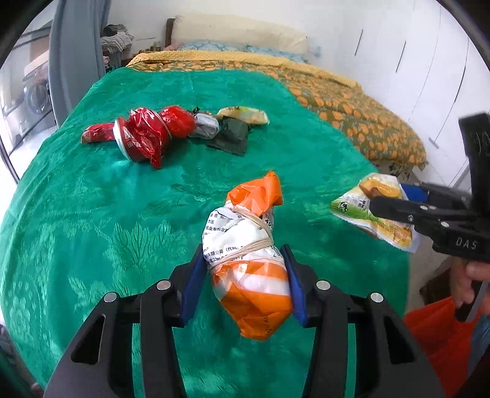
**For a two-finger grasp, how wide is the orange bag at pixel (245, 264)?
1. 64 mm
2. 42 mm**
2

**Which is closest to the camera between the orange bag at pixel (245, 264) and the green cloth at pixel (92, 223)?
1. the orange bag
2. the green cloth**
1

